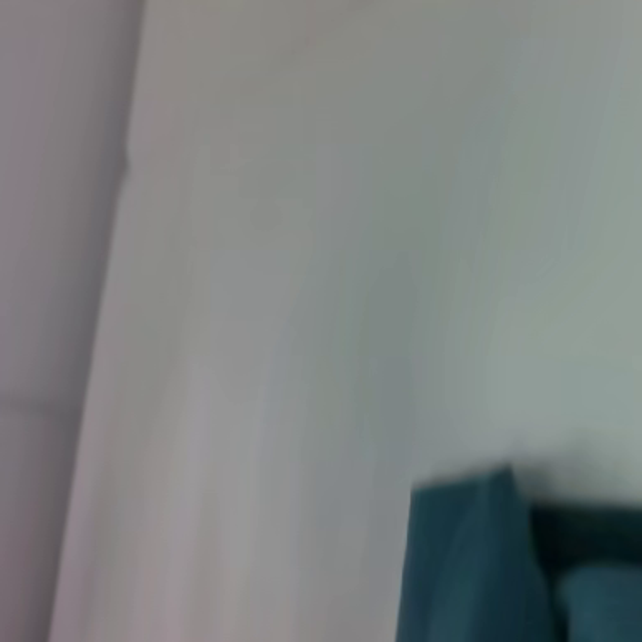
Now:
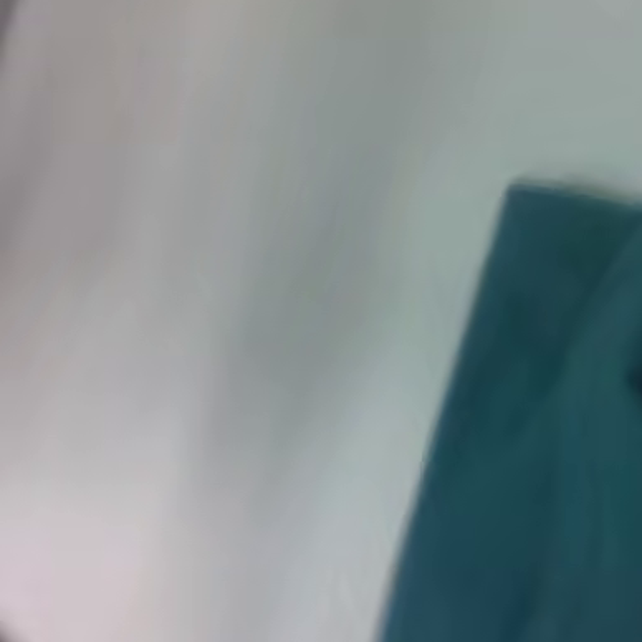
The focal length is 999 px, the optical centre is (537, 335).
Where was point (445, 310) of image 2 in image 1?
[393, 633]
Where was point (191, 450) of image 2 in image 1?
out of view
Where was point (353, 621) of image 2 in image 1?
out of view
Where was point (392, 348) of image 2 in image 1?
out of view
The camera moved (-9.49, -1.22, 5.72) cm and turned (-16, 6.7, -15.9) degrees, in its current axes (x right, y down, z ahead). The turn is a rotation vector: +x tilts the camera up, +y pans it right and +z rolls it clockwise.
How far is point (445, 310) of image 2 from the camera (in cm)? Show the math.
In image 1: (393, 633)
Lens distortion: small
With the camera's turn undone = (393, 633) rotated by (16, -6.7, 15.9) degrees = (242, 287)
Parallax in x = 242 - 445 = -203 px
Pixels from centre = 242 - 537 = -295 px
Depth = (focal length * move right - pixels from centre * move ahead) / parallax = (999 * (-9.49) - (-295) * 5.72) / (-203) = (-9480.51 - (-1687.4)) / (-203) = -7793.11 / (-203) = 38.4 cm
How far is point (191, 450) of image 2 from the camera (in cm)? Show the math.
In image 1: out of view, so can't triangulate
Depth: about 47.6 cm
